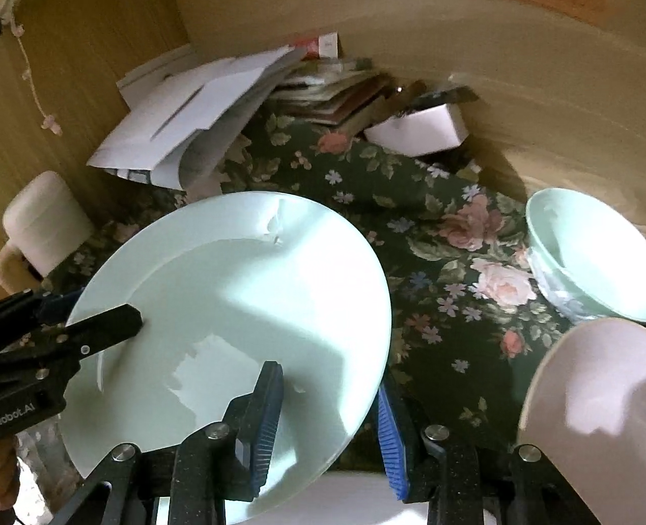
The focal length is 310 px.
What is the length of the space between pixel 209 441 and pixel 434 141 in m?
0.227

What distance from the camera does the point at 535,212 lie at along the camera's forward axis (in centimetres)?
20.5

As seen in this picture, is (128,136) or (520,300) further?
(128,136)

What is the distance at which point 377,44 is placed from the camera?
24.1 cm

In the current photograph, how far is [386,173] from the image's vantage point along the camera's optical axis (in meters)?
0.213

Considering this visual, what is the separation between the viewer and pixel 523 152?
0.233 meters

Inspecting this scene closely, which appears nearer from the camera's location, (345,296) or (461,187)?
(345,296)

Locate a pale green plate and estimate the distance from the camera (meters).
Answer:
(239, 316), 0.150 meters

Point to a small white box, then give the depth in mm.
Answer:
(417,127), 211 mm

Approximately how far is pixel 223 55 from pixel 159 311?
348 millimetres

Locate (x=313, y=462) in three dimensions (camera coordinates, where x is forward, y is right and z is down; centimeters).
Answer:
(9.3, -0.3, 6.9)

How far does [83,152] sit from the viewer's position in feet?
0.866

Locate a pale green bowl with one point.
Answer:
[596,253]

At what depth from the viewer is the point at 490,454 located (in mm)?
64

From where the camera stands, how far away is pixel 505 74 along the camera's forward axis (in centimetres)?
19.5

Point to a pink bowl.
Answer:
(621,417)

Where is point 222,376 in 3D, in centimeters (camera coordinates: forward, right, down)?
(13.4, -4.7, 5.2)

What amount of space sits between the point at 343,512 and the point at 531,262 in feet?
0.666

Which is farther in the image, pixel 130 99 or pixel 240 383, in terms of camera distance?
pixel 130 99

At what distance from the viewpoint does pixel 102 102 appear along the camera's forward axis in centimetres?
26.3

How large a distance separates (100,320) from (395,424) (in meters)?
0.145
